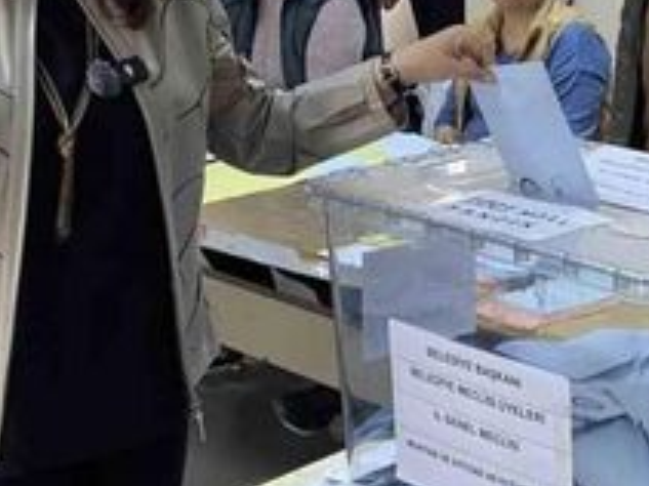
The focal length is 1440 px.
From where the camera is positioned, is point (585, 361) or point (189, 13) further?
point (189, 13)

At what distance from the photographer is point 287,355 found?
2.62m

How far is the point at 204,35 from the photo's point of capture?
1494 millimetres

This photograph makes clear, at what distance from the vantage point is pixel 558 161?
130cm

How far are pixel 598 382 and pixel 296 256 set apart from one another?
4.00ft

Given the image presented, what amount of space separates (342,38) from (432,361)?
2.03 metres

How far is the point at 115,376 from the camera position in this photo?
4.62ft

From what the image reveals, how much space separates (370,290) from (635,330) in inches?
11.2

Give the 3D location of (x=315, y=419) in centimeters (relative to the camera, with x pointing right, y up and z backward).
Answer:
(-2, -40, -329)

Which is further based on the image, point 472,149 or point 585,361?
point 472,149

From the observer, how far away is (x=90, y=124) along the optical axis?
1.35 meters

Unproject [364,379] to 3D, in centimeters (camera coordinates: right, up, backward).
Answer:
(4, -14, -145)

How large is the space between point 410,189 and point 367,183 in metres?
0.04

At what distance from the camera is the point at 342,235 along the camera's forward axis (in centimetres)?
142

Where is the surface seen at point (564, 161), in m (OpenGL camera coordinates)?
(0.22, 0.07, -1.30)

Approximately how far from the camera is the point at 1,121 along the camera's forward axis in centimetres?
130

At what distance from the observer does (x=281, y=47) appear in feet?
10.8

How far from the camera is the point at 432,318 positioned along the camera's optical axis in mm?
1324

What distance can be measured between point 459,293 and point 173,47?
380mm

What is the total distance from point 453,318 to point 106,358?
0.34 m
